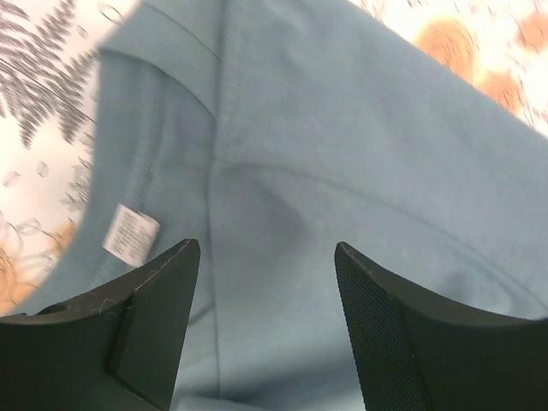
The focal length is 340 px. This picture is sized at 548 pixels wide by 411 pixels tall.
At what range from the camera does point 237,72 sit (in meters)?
0.162

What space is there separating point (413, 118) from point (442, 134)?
0.064 feet

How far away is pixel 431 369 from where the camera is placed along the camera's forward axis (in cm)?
6.1

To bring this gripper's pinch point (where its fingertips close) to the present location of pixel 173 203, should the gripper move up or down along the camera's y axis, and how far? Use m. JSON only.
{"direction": "up", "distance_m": 0.021}

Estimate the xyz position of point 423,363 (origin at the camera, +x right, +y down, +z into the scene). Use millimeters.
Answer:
(30, 30, 64)

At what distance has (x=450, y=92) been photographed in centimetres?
17.7

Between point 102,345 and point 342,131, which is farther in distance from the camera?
point 342,131

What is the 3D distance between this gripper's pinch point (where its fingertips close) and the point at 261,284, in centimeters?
4.2

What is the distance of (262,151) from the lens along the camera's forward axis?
0.171 m

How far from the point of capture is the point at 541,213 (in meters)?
0.200

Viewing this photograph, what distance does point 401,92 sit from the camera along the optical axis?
17.4 centimetres

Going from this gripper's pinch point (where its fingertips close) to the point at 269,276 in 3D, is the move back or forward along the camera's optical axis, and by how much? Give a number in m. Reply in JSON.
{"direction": "forward", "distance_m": 0.035}

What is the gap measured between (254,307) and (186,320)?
0.062 m

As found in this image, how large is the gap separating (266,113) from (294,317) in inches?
4.45

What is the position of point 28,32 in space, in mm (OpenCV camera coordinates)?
(-106, -78, 147)

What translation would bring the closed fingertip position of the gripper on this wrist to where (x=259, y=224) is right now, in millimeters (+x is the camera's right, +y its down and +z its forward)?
(-3, -10, 28)

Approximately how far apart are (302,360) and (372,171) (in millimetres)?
116

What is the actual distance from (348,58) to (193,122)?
84 mm

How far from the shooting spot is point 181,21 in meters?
0.154

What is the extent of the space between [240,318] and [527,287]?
180 mm

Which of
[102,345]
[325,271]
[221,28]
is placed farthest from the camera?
[325,271]

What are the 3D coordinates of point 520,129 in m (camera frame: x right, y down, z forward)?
(0.143, -0.045, 0.187)

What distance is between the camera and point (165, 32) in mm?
154

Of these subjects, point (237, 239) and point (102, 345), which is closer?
point (102, 345)

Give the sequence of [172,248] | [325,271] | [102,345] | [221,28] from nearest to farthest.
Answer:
[102,345] → [172,248] → [221,28] → [325,271]

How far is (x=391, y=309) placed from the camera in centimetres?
8.1

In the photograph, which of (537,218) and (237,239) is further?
(537,218)
